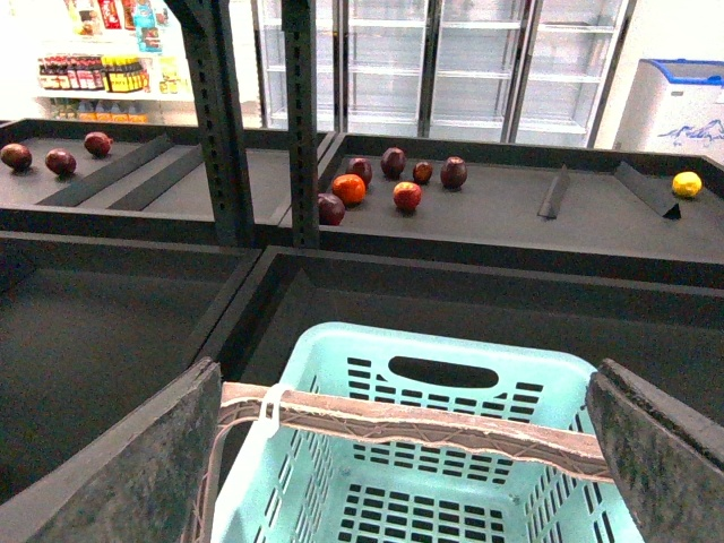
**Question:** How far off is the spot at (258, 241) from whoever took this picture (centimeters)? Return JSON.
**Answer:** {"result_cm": 94.0}

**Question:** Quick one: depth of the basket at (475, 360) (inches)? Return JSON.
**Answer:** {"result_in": 16.8}

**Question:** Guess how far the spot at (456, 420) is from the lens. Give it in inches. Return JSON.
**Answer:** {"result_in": 8.2}

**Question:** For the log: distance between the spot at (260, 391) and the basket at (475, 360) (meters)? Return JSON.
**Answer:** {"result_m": 0.227}

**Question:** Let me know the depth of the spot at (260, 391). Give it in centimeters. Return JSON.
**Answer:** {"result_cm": 27.6}

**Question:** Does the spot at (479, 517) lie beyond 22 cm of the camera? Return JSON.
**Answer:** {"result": true}

